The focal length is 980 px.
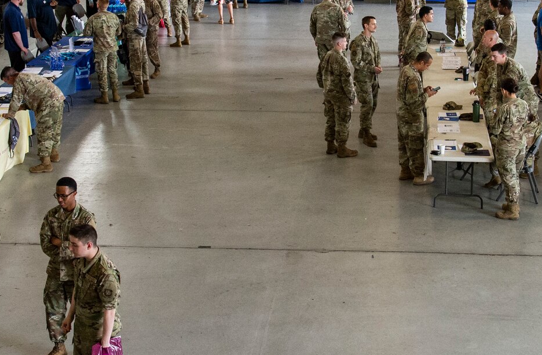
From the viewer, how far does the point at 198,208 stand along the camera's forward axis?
10560mm

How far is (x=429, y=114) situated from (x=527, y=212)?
162cm

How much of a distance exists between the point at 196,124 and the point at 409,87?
3800 millimetres

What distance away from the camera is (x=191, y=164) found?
466 inches

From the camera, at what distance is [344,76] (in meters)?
11.3

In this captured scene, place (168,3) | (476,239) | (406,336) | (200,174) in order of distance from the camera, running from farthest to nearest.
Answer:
(168,3) → (200,174) → (476,239) → (406,336)

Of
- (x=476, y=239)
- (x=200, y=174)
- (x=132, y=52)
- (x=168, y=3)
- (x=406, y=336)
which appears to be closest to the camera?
(x=406, y=336)

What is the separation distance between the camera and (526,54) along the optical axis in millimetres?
16398

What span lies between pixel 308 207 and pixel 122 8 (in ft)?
26.4

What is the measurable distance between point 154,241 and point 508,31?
6165 mm

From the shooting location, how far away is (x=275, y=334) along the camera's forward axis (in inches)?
317

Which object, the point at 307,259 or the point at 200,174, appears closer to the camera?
the point at 307,259

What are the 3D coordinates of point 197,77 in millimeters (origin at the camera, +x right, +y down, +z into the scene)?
(-1176, -1614, 15657)

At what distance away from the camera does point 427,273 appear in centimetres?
900

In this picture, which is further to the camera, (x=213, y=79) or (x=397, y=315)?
(x=213, y=79)

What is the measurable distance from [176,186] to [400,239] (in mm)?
2810

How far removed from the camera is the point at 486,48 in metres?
11.8

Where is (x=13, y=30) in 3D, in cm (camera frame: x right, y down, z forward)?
(-375, -215, 1418)

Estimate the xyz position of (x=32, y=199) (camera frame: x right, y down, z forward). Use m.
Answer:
(-2.62, 0.24, 10.83)

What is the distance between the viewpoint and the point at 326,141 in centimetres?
1235

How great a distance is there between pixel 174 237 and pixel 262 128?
3582 mm

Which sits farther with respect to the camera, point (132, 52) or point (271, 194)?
point (132, 52)

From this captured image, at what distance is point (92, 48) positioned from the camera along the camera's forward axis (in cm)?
1441
